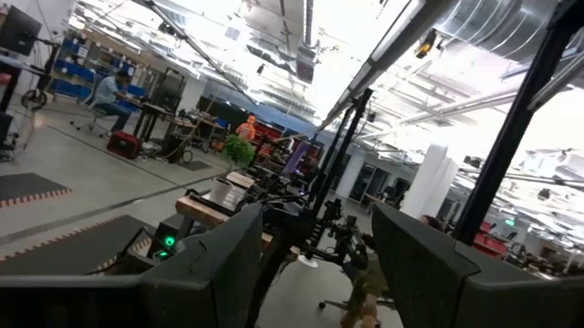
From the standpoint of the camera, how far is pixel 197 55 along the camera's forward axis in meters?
5.74

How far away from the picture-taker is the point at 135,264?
52.5 cm

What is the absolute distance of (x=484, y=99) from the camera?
11.820 feet

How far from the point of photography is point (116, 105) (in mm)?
5515

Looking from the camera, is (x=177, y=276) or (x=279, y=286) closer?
(x=177, y=276)

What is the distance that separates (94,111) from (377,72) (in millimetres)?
5487

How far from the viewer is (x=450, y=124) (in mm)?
4903

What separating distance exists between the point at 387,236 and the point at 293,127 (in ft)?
18.84

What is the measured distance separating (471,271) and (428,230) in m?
0.02

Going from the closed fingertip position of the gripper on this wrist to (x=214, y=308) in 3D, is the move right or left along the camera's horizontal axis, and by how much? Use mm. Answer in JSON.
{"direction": "left", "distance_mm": 26}

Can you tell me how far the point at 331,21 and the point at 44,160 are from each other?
394.7 centimetres

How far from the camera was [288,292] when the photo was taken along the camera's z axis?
9.451 feet

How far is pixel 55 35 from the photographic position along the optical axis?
402.6 cm

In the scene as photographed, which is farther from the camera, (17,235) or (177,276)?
(17,235)

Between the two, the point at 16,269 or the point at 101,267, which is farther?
the point at 101,267

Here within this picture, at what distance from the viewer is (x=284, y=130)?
577.1 centimetres

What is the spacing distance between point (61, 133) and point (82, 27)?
206.3cm

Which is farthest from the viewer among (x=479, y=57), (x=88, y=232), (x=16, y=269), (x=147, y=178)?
(x=147, y=178)

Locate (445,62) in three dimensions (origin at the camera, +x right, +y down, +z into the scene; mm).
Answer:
(1721, -1179, 3324)

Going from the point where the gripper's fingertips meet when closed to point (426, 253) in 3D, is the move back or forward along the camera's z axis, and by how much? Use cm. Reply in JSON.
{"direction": "back", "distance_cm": 3.8}

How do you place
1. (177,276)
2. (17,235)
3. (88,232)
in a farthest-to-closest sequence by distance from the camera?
(88,232) > (17,235) > (177,276)

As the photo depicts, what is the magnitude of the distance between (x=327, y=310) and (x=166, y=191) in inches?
106.89

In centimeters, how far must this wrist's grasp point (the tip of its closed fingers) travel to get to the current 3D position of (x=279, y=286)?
307.3

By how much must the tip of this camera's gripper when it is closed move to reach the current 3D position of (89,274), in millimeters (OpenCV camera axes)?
(-1432, 738, 1925)

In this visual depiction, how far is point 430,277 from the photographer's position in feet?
0.23

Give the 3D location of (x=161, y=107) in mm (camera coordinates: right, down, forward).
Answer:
(-2494, -1102, 5556)

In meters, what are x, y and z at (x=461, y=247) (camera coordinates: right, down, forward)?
(0.041, 0.020, 0.072)
